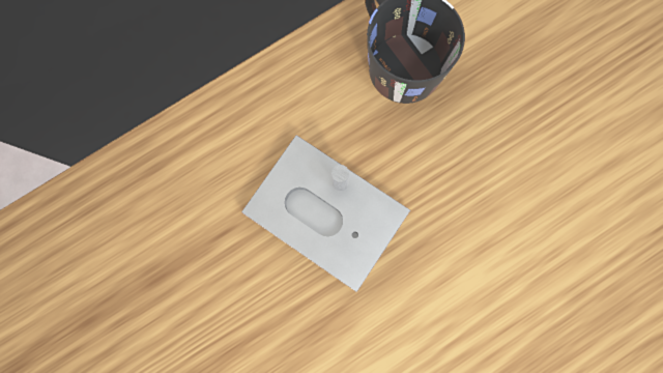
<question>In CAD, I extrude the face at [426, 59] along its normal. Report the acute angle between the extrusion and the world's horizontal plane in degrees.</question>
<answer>90</answer>
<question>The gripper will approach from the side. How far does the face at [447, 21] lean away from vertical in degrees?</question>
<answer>4</answer>
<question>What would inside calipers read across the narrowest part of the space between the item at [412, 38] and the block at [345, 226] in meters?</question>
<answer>0.087</answer>
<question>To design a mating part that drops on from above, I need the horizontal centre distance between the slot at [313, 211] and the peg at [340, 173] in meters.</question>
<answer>0.038</answer>
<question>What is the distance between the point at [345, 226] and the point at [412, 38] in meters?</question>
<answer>0.214</answer>
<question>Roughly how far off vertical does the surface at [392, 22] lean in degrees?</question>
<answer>4</answer>
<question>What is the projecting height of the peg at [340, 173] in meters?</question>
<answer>0.051</answer>
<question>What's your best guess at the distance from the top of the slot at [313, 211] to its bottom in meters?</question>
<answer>0.014</answer>
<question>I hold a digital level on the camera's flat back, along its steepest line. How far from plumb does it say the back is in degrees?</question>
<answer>81</answer>
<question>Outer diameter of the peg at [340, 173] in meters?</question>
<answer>0.015</answer>
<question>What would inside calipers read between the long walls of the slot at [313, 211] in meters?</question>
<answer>0.029</answer>
